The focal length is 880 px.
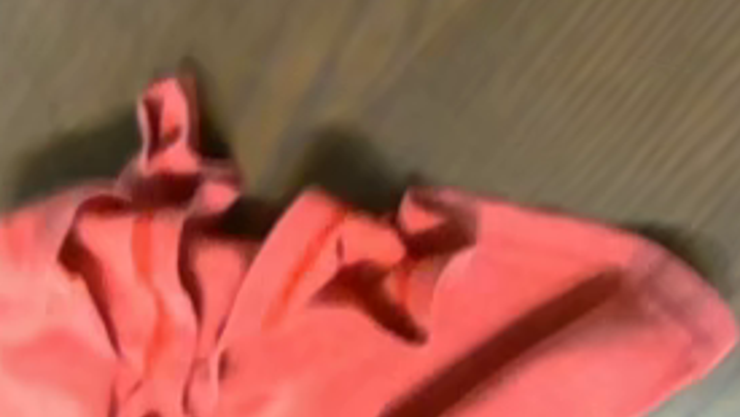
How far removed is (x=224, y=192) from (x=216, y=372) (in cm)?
6.6

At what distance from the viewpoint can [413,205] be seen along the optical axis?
0.298 metres

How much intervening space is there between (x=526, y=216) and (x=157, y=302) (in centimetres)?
13.4

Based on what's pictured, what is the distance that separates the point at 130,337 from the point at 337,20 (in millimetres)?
138

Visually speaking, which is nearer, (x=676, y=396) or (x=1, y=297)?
(x=676, y=396)

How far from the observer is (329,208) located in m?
0.281

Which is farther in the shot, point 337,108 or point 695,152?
point 337,108

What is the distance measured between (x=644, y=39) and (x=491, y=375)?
0.395 feet

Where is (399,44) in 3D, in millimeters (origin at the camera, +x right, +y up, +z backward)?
(10, 58, -306)

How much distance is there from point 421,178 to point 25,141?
0.176 meters

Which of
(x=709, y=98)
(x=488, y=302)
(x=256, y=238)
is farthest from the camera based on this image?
(x=256, y=238)

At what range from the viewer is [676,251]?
280mm

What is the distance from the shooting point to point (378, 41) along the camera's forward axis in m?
0.309

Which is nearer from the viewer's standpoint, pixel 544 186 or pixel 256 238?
pixel 544 186

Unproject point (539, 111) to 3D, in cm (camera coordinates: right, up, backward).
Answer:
(5.6, 3.2, -29.1)

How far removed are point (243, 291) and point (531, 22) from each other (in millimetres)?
131

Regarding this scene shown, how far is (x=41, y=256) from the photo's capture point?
0.297 meters

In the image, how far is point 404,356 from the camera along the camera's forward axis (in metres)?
0.311

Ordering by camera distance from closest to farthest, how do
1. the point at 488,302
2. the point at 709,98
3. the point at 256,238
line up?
the point at 709,98 < the point at 488,302 < the point at 256,238

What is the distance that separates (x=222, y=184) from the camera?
1.053ft

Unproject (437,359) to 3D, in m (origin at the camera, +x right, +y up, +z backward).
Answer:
(0.023, -0.052, -0.307)

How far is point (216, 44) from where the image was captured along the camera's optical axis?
0.331 m

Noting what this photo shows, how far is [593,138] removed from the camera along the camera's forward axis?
0.286 meters
